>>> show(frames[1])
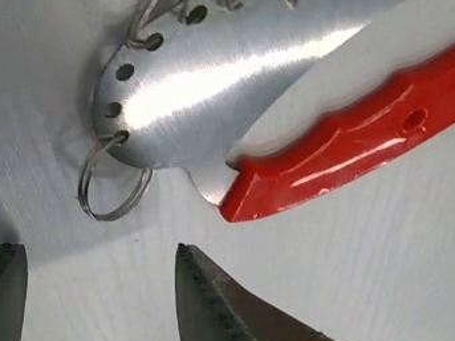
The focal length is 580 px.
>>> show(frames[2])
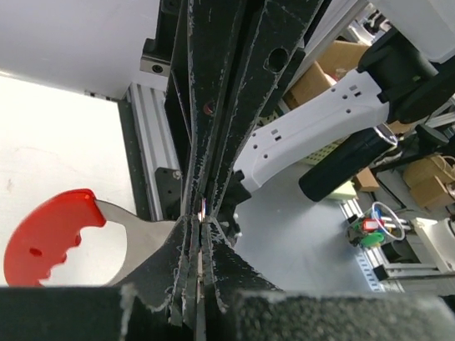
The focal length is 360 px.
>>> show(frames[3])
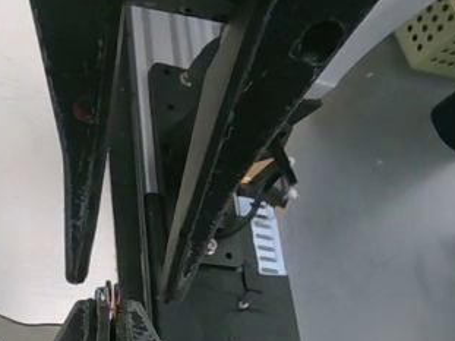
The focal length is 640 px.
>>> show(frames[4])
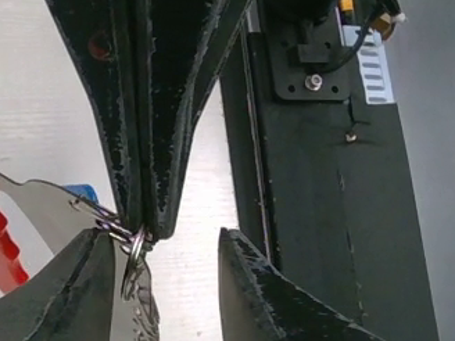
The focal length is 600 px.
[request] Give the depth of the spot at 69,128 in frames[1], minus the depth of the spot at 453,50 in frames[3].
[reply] -67.7 centimeters
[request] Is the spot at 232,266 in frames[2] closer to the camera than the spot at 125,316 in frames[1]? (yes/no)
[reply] yes
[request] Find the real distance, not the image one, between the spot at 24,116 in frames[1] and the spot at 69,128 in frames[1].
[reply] 1.2 centimeters
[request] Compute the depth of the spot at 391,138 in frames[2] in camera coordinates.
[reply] 72.4 centimeters
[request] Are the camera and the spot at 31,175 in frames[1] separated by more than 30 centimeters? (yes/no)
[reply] no
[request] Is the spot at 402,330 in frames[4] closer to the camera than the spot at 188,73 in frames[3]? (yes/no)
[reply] yes
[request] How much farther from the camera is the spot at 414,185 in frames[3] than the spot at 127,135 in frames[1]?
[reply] 58.6 centimeters
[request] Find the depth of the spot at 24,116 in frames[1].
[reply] 12.4 centimeters
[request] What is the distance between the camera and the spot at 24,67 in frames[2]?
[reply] 57.5 centimeters
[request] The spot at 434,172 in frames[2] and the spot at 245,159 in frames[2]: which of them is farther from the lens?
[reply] the spot at 434,172 in frames[2]
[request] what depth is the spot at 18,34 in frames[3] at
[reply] 53.6 centimeters
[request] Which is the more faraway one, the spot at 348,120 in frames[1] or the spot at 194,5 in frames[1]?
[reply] the spot at 348,120 in frames[1]
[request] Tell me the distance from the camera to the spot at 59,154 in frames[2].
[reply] 50.4 centimeters
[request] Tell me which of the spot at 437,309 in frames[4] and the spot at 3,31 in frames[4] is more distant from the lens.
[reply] the spot at 437,309 in frames[4]
